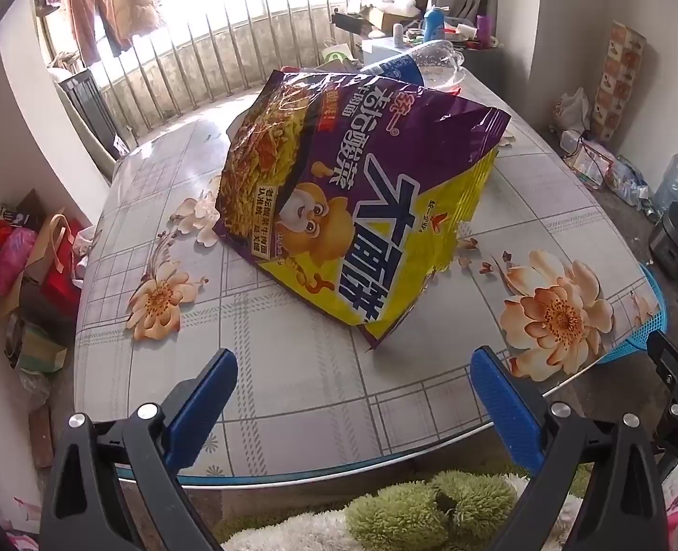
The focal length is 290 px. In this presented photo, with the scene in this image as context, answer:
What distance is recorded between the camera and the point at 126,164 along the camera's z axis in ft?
1.426

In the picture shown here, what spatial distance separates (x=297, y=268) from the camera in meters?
0.202

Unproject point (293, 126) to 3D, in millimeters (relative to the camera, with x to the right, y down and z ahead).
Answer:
(-35, -109, 193)

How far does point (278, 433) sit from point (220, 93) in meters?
2.600

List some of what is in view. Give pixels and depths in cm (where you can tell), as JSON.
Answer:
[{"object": "blue mesh bin", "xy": [654, 324]}, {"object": "flowered table", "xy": [277, 386], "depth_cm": 17.6}]

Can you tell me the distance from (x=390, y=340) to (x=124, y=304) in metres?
0.258

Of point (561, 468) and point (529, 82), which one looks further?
point (529, 82)

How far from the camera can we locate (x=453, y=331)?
17.9cm

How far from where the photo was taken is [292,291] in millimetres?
217

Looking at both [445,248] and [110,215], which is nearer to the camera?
[445,248]

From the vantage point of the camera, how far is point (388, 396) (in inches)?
6.43

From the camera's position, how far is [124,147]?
111.8cm

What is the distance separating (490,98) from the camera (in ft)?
1.489

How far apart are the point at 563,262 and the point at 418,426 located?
0.182m

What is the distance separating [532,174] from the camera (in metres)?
0.282

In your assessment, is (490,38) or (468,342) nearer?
(468,342)

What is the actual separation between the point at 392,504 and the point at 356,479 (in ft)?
0.098

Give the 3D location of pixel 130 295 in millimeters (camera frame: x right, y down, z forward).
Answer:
(-214, 21, 241)
